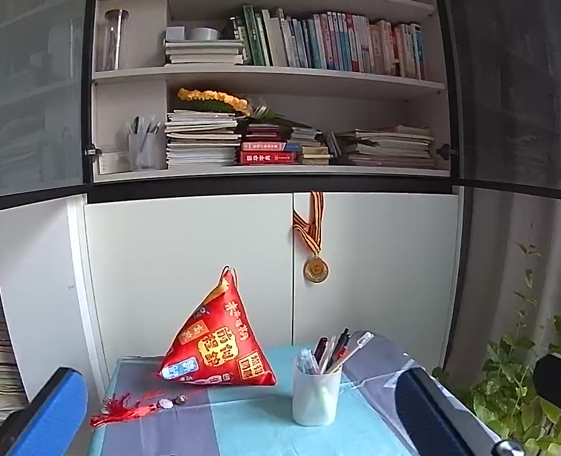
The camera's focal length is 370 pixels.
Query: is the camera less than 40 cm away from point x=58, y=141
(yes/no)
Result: no
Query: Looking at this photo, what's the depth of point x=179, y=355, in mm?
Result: ~549 mm
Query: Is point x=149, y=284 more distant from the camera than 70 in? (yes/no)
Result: no
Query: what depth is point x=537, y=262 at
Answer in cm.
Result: ~80.8 cm
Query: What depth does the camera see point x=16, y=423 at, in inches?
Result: ~2.5 in
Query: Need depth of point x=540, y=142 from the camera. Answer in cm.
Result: ~72.6 cm
